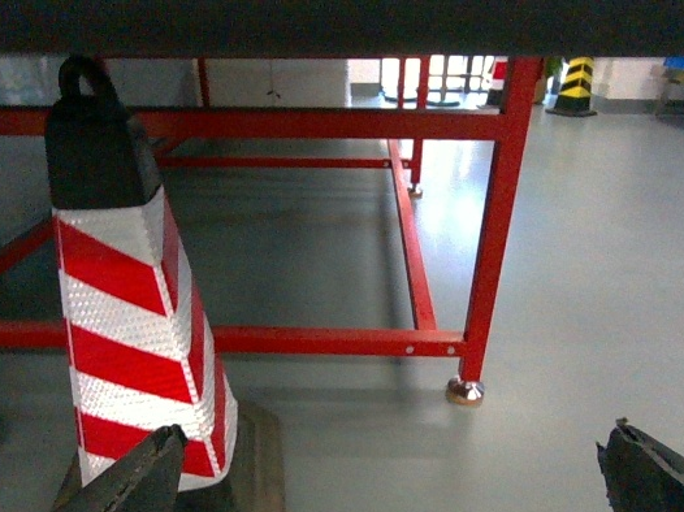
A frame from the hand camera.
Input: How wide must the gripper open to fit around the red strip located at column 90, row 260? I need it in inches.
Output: Maybe 2.1 inches.
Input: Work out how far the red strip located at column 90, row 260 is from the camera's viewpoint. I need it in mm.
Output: Around 610 millimetres.
